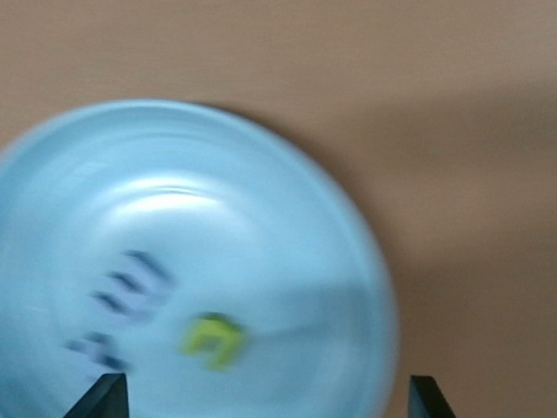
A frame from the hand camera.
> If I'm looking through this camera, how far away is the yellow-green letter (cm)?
22.4 cm
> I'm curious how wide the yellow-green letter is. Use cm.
2.6 cm
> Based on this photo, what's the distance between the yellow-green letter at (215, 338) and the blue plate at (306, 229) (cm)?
6.8 cm
